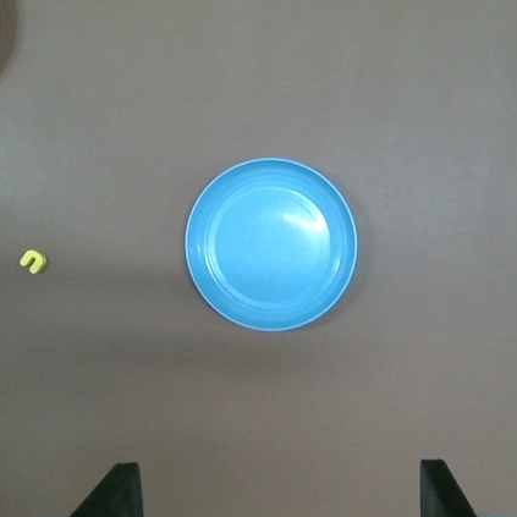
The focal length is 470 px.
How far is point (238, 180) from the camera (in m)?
0.541
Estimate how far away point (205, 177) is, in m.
0.555
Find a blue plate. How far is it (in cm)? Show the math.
Position in the image: (270, 232)
Endpoints: (271, 159), (271, 330)
Span in the image = 330 − 159 = 171 px
Real span ≈ 19.6 cm
Distance from the camera = focal length × real span / span in the image = 470 × 19.6 / 171 = 53.9 cm
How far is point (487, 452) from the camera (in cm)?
59.6
